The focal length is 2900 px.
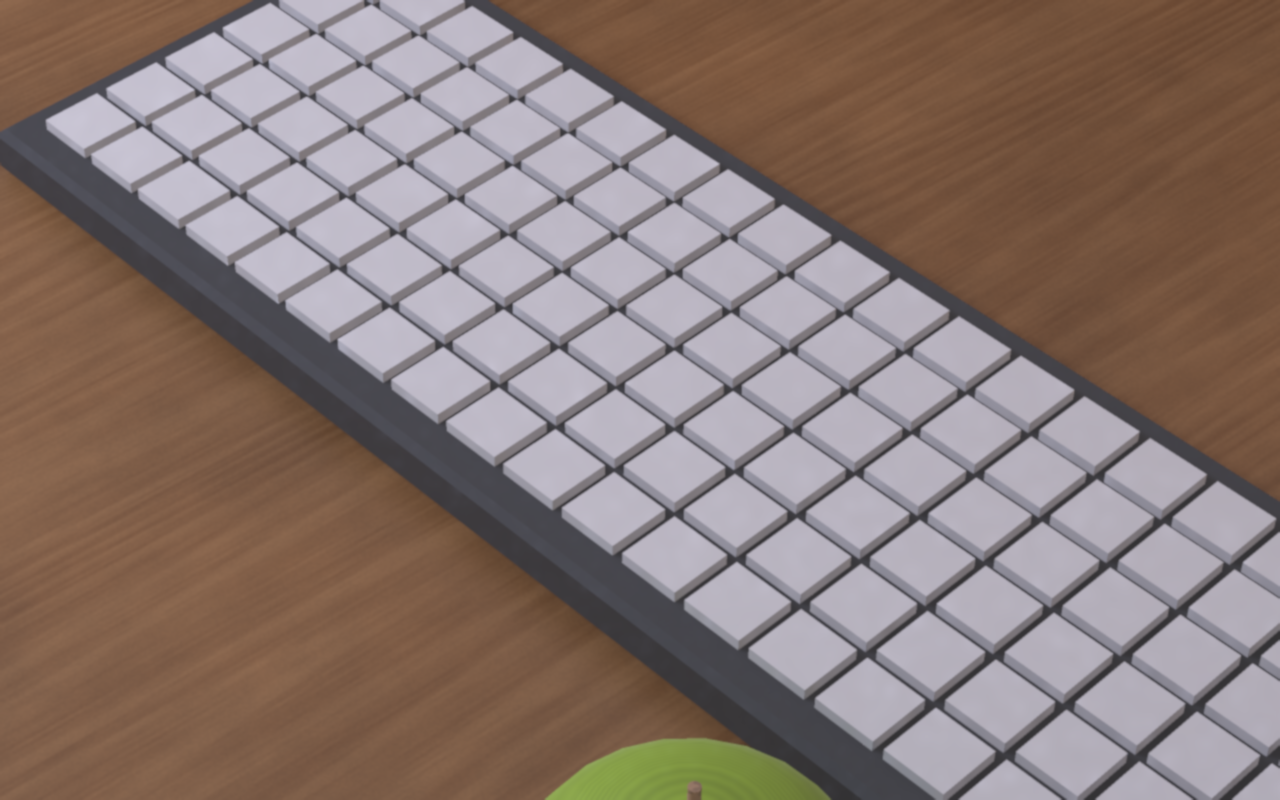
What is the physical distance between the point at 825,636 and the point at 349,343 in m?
0.139

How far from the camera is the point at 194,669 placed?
624 millimetres

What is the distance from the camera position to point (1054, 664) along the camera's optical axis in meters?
0.605

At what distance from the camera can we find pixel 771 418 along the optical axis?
658 mm

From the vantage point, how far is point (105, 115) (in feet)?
2.412

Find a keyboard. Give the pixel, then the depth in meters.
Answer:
(694, 405), 0.661 meters

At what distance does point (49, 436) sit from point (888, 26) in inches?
10.36

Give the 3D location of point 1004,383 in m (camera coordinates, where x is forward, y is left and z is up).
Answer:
(0.667, -0.084, 0.004)

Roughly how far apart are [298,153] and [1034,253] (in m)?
0.186

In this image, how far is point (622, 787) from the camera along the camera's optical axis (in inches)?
20.40

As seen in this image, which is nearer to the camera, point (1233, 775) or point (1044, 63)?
point (1233, 775)

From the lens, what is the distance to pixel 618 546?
63.0 cm

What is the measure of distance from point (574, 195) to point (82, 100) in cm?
13.2

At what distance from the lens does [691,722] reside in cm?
61.5

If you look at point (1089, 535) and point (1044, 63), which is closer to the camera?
point (1089, 535)

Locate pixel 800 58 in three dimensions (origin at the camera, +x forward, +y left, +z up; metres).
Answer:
(0.785, -0.043, 0.092)

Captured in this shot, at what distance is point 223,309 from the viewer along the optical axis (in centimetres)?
69.0

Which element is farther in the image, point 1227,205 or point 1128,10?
point 1128,10
